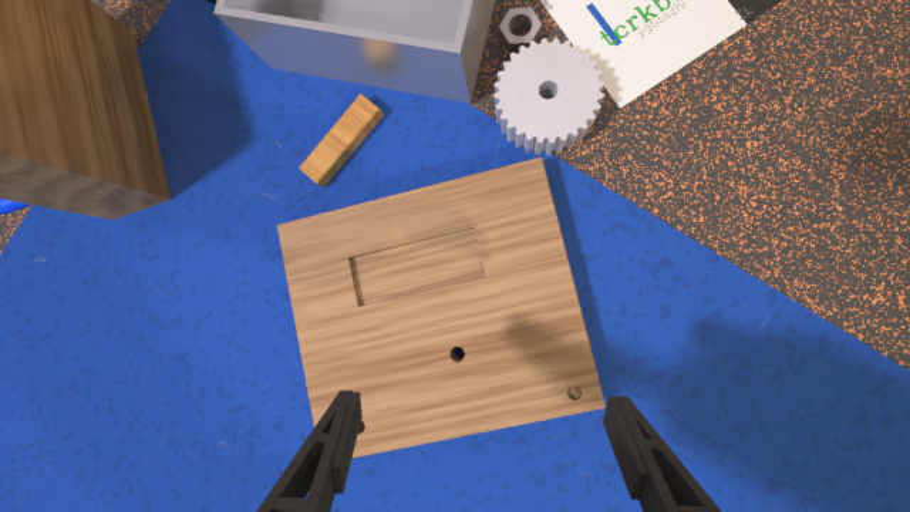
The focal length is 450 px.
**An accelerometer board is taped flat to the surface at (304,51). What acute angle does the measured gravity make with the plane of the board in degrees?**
0°

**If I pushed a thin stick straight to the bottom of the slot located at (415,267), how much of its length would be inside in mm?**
4mm

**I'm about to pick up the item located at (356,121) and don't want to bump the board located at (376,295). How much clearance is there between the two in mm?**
18mm

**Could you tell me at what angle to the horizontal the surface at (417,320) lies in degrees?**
0°

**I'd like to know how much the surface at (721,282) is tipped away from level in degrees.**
0°

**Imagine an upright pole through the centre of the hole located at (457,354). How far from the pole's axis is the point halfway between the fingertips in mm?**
18mm

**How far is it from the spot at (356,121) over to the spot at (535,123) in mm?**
94mm

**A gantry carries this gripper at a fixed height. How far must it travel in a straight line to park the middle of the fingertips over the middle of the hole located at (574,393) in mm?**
39mm

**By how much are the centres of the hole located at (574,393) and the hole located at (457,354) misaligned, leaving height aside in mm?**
58mm

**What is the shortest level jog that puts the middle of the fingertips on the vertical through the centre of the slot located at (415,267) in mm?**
61mm

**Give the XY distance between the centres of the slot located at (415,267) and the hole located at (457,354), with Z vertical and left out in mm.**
47mm

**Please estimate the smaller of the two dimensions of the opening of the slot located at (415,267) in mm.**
25mm

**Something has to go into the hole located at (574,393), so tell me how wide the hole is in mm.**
7mm

